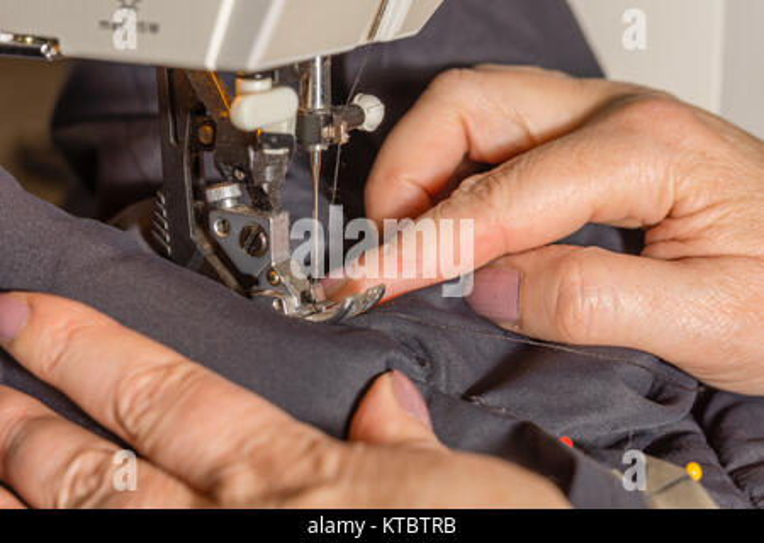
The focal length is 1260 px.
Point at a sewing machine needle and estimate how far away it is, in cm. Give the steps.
Location: (316, 207)
Opposite edges: (316, 150), (316, 279)
Apparent size = 279 − 150 = 129 px
Actual size ≈ 2.8 cm
Distance = focal length × actual size / apparent size = 1260 × 2.8 / 129 = 27.3 cm
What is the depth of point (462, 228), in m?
0.293
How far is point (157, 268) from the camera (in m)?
0.255
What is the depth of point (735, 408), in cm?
29.7
